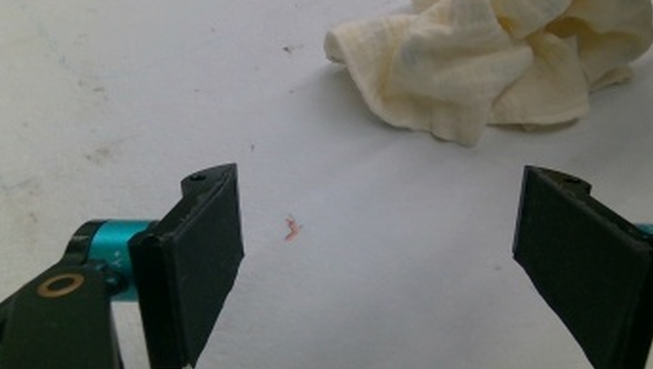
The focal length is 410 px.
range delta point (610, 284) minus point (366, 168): -0.133m
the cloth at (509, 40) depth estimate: 0.200m
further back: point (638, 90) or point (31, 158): Point (638, 90)
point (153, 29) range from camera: 0.283m
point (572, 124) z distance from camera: 0.223m
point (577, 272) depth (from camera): 0.079m
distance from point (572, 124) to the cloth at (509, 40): 0.064m
